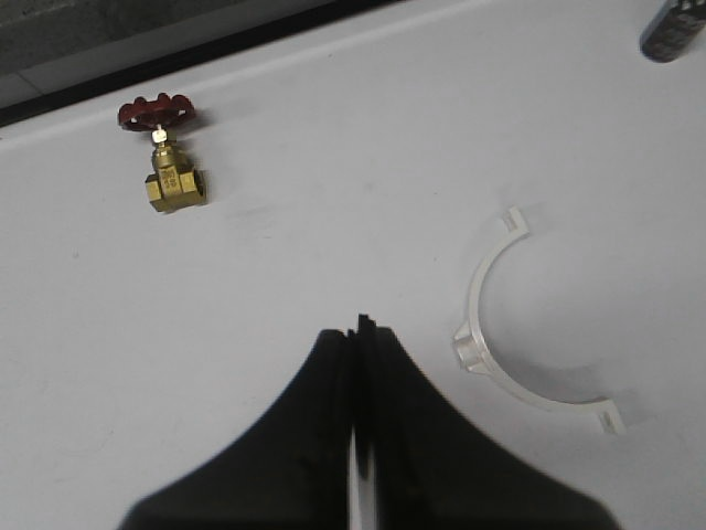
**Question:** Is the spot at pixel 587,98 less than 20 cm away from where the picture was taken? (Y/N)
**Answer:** N

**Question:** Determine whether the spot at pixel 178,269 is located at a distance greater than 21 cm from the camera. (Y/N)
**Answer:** Y

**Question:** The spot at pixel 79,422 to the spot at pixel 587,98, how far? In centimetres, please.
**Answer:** 40.7 cm

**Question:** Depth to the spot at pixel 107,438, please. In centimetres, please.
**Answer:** 35.3 cm

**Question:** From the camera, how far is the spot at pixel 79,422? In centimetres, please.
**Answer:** 35.7 cm

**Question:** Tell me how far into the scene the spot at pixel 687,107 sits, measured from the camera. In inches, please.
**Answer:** 14.7 in

